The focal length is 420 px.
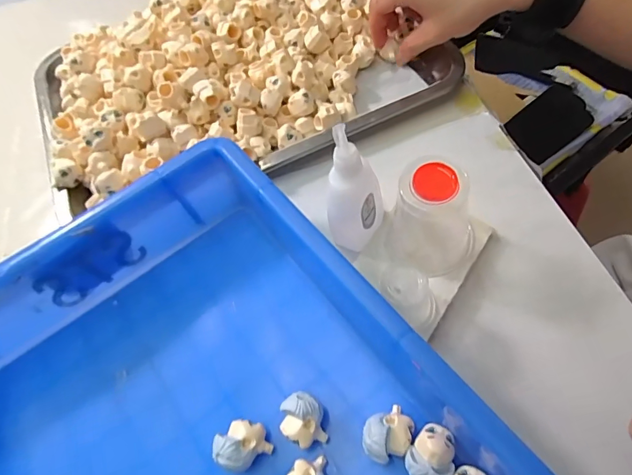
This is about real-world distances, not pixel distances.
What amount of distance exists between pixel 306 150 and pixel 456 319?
0.171 m

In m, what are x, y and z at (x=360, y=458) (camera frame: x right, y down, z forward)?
(0.025, 0.120, 0.223)

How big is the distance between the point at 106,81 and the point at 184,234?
0.151m

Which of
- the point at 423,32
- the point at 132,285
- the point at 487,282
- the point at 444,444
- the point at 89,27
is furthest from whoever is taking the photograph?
the point at 89,27

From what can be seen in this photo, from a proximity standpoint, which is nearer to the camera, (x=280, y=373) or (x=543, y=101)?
(x=280, y=373)

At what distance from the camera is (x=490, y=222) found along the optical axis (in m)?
0.285

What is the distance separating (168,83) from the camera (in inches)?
13.65

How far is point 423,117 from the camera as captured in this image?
35.3cm

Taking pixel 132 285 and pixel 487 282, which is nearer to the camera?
pixel 487 282

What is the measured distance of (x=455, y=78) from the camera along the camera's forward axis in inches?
13.52

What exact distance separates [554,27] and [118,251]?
0.358 meters

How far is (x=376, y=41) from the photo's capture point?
37.9cm

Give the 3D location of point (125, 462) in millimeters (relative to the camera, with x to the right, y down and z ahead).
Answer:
(-103, 124, 242)

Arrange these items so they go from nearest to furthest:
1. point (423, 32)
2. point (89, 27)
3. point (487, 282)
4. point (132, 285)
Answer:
point (487, 282) < point (132, 285) < point (423, 32) < point (89, 27)

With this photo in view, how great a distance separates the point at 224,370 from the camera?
26.2cm

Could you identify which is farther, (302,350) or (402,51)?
(402,51)

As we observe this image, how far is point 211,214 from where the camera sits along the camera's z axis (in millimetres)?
318

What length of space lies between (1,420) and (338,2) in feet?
1.361

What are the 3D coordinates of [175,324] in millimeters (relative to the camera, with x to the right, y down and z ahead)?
(-90, 58, 287)

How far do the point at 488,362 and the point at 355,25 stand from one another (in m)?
0.316

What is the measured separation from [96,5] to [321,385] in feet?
1.945

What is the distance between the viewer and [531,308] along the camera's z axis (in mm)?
255

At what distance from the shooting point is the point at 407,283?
0.865 ft
